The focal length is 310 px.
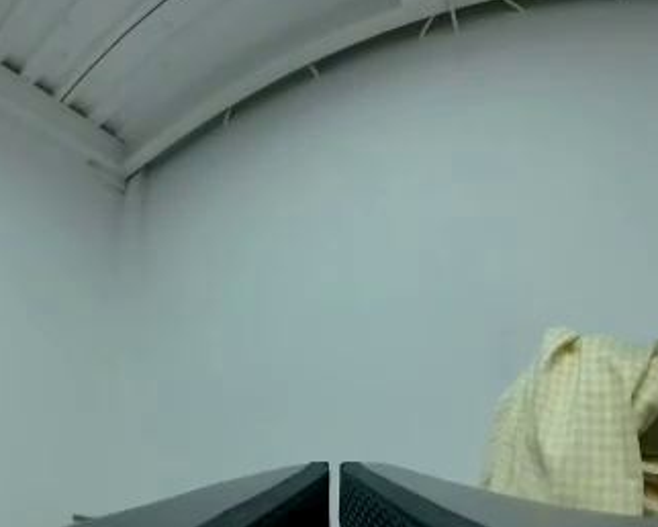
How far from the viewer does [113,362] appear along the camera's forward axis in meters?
1.250

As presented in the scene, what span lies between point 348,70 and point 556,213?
1.095 m

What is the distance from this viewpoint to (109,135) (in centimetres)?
153.3

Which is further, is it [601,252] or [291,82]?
[291,82]

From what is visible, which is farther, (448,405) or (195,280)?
(195,280)

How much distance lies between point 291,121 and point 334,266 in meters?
0.763

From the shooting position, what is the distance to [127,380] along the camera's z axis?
1192 mm

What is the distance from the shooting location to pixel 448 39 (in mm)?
1255

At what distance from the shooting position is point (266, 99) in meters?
1.501

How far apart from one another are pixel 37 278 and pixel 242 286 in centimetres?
92.2

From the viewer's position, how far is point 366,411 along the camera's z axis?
836mm

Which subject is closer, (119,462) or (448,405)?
(448,405)

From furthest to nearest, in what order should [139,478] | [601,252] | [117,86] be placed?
[117,86] > [139,478] > [601,252]

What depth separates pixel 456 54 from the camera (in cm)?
120.6

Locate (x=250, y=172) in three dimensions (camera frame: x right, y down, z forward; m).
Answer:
(-0.343, -0.407, 1.343)

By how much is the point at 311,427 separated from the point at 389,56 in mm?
1584

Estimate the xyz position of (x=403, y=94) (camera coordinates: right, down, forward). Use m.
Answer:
(0.303, -0.702, 1.214)

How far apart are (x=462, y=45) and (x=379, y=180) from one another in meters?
0.807

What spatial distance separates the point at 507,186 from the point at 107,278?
182.0 cm

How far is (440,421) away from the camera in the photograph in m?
0.757

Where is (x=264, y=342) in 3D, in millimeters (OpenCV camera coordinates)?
(-224, 270, 1029)

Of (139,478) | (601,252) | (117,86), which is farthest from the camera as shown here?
(117,86)

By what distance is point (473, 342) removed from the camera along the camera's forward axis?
807mm
